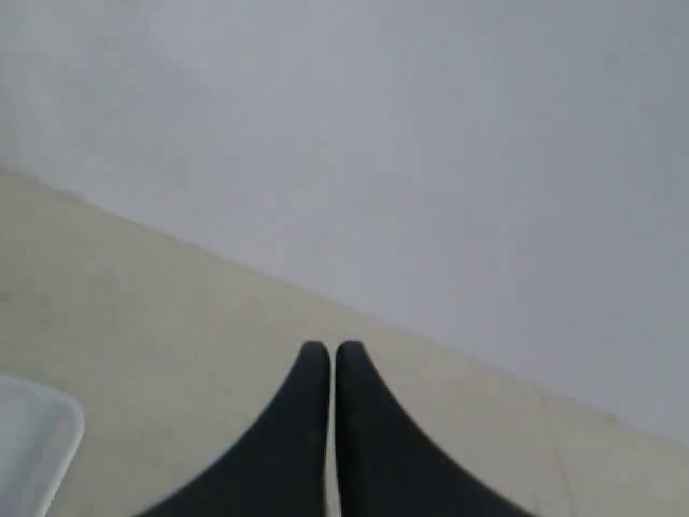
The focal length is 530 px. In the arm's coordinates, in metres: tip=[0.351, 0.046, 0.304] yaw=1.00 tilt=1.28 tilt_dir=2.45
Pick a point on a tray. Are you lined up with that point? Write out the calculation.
Tray: at (32, 442)
Spot straight below the gripper: below the picture
Offset right in the picture ≈ -0.094 m
Offset up in the picture ≈ 0.130 m
Picture right, in the arm's axes = (cos(yaw), sin(yaw)) = (cos(1.00), sin(1.00)) = (0.540, 0.841)
Picture up, in the arm's axes = (-sin(yaw), cos(yaw)) = (-0.841, 0.540)
Move = offset right × picture right + offset up × picture up = -0.094 × (0.540, 0.841) + 0.130 × (-0.841, 0.540) = (-0.160, -0.009) m
Target = tip + move = (0.351, 0.046) + (-0.160, -0.009) = (0.191, 0.037) m
Distance to move = √((-0.160)² + (-0.009)²) = 0.160 m
Lined up (within 0.02 m)? 0.160 ≥ 0.02, so no
